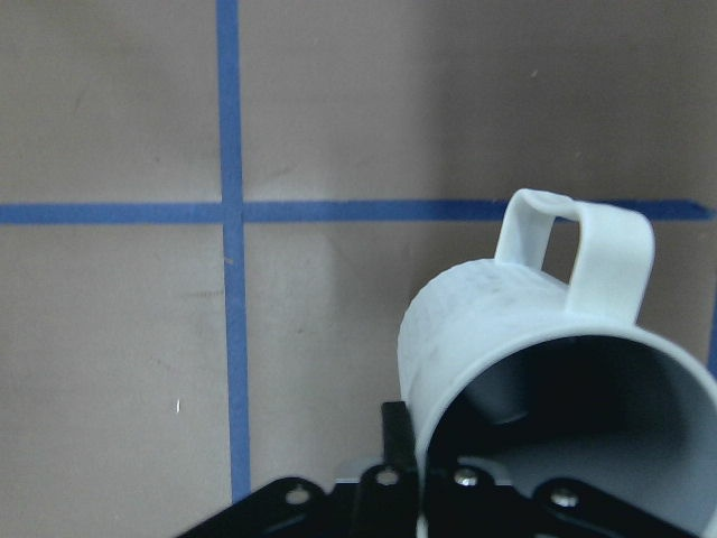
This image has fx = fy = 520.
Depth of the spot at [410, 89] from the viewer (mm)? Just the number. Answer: 263
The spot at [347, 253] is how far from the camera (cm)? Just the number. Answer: 27.2
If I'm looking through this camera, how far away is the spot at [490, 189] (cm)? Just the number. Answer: 26.8
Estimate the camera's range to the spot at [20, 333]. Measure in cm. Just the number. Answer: 27.7
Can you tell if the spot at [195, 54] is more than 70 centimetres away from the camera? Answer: no
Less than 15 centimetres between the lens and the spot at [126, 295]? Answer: no
